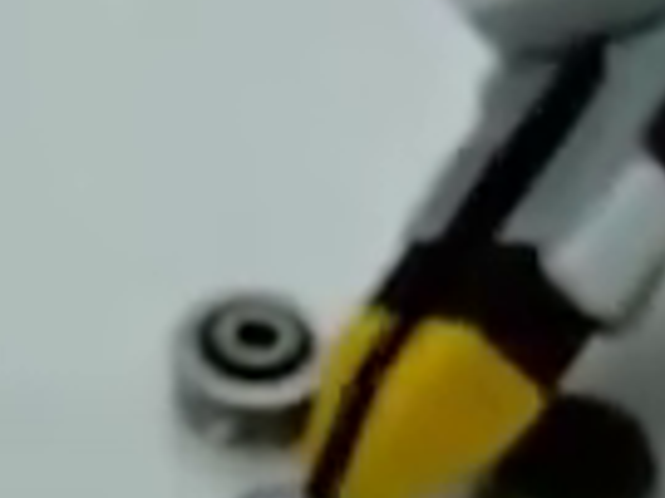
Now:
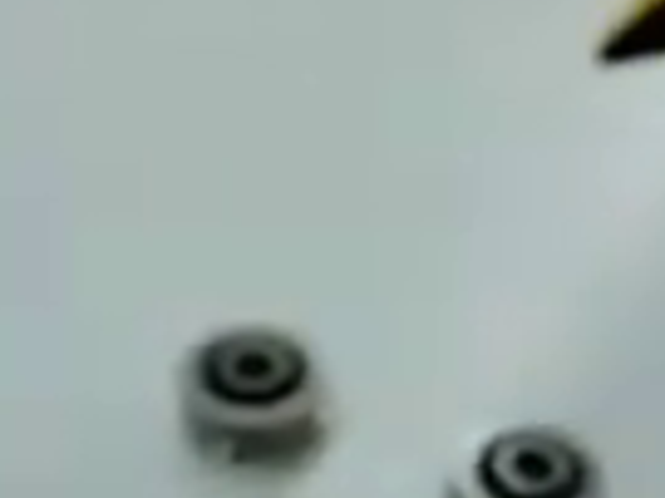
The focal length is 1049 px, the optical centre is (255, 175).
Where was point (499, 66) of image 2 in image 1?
hidden
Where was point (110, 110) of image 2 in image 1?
[75, 49]
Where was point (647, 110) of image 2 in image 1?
hidden
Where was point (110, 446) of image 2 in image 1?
[94, 430]
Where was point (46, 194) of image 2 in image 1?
[8, 141]
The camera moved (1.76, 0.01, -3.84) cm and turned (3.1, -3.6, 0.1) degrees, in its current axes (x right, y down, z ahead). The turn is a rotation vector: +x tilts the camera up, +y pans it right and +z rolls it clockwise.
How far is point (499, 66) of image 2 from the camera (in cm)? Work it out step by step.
In image 1: hidden, so can't triangulate
Estimated depth ≈ 49.2 cm
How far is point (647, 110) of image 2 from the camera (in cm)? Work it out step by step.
In image 1: hidden, so can't triangulate
Estimated depth ≈ 45.9 cm
